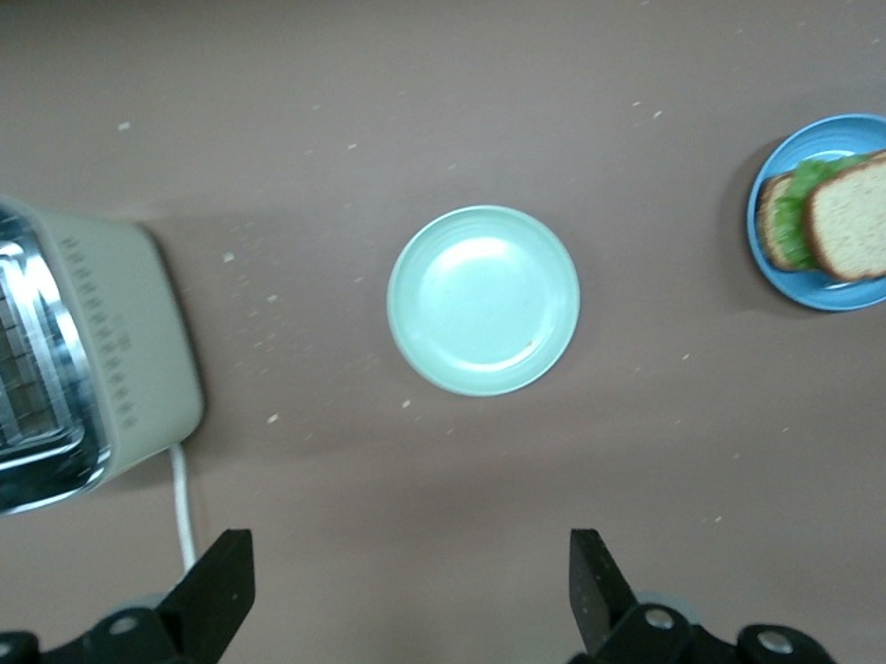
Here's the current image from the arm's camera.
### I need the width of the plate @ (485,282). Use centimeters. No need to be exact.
My estimate is 20 centimeters.

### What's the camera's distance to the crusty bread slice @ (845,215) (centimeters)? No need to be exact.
I'd say 52 centimeters.

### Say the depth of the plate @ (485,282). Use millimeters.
About 579 millimeters.

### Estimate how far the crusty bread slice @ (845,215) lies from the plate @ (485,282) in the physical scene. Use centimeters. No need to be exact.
Around 36 centimeters.

